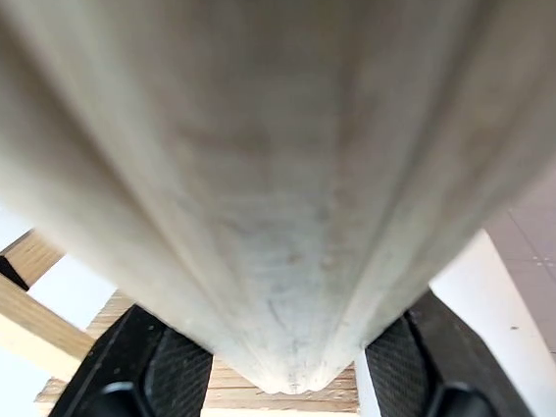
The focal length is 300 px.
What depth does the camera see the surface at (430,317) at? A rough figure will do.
Its depth is about 6 centimetres.
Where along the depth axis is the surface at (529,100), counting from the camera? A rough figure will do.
Around 4 centimetres.
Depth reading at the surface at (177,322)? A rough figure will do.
Estimated at 6 centimetres.
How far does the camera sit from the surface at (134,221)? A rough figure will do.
It's 5 centimetres away.
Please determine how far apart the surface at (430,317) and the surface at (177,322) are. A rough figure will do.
approx 5 centimetres
